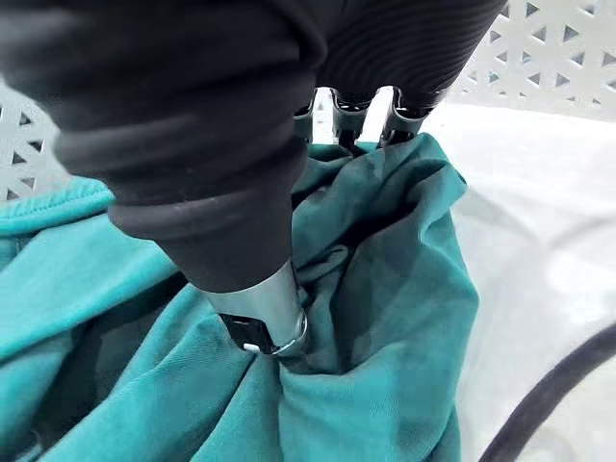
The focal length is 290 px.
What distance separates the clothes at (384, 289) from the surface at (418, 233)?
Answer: roughly 2.4 cm
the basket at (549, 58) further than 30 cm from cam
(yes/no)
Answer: no
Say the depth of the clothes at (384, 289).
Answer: roughly 10.8 cm
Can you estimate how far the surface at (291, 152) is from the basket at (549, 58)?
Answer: roughly 16.5 cm
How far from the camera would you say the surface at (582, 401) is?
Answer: roughly 8.9 cm
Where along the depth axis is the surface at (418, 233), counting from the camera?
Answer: roughly 10.7 cm
